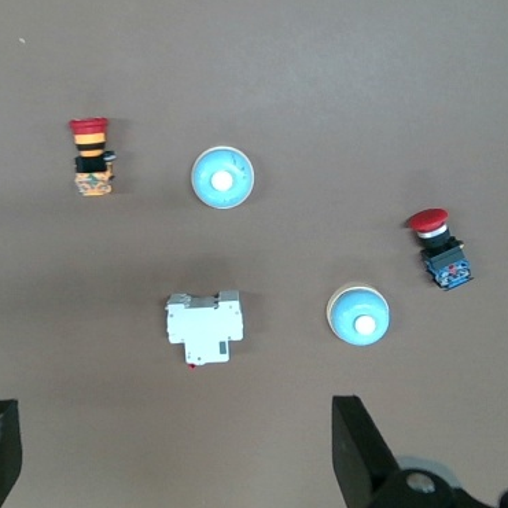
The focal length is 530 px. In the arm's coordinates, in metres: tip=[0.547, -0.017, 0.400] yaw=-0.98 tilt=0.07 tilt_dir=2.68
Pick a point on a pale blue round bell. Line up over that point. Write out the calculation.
Pale blue round bell: pixel (224, 169)
Spot straight below the gripper: (221, 212)
Error right in the image ≈ 0.004 m
Error up in the image ≈ 0.048 m
Image right, in the arm's axes = (cos(yaw), sin(yaw)) = (cos(-0.98), sin(-0.98)) = (0.557, -0.830)
Image up, in the arm's axes = (-sin(yaw), cos(yaw)) = (0.830, 0.557)
Move = error right × image right + error up × image up = 0.004 × (0.557, -0.830) + 0.048 × (0.830, 0.557) = (0.042, 0.023) m
New position = tip + move = (0.547, -0.017) + (0.042, 0.023) = (0.589, 0.006) m
Distance to move = √(0.042² + 0.023²) = 0.048 m
Lined up before moving (within 0.02 m)? 0.048 ≥ 0.02, so no
